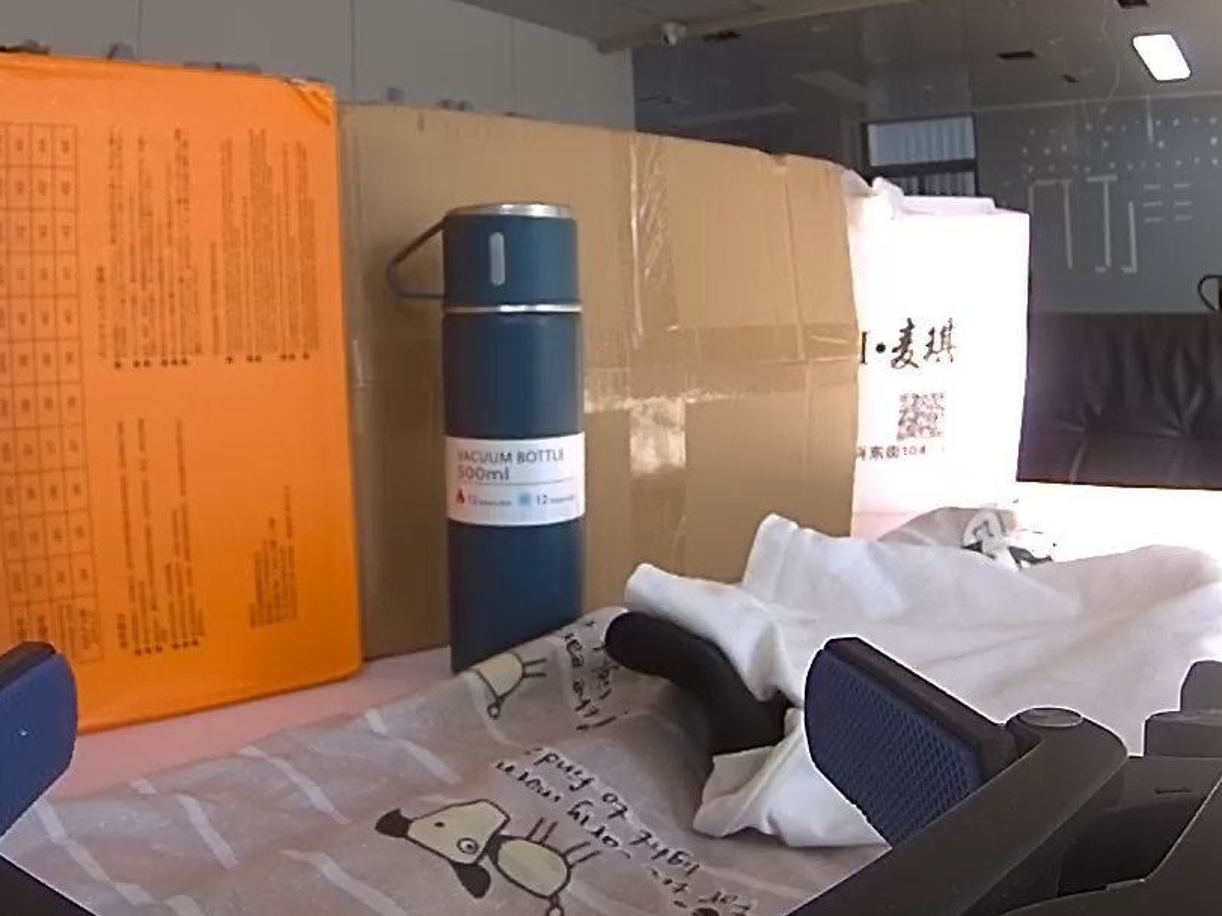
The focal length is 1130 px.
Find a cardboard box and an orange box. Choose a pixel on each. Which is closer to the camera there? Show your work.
Cardboard box: at (720, 323), depth ≈ 68.3 cm
Orange box: at (158, 336), depth ≈ 47.0 cm
Compare the depths: 47.0 < 68.3
Closer: orange box
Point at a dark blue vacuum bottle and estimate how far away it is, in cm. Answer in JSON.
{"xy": [511, 288], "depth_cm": 49.7}
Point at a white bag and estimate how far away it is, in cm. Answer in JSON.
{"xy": [937, 268], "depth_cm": 84.0}
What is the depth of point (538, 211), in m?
0.50
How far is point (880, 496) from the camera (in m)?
0.88
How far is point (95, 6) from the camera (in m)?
4.20
